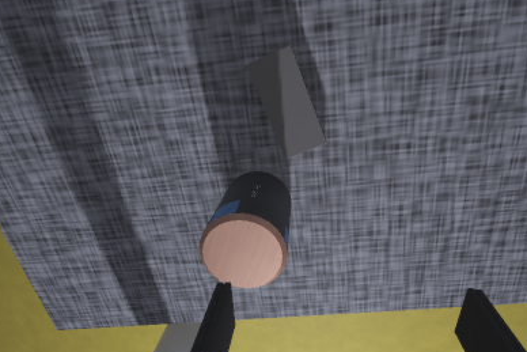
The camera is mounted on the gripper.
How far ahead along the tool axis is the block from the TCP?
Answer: 21.7 cm.
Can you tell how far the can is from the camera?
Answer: 25.1 cm.
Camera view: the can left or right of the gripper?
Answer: Left.
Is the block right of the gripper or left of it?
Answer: Left.
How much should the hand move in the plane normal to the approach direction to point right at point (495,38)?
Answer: Right by 15.6 cm / up by 9.2 cm.
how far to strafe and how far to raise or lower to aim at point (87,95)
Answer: Left by 23.4 cm / up by 4.2 cm.
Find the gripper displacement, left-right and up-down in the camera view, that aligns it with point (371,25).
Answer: Right by 4.3 cm / up by 10.3 cm.
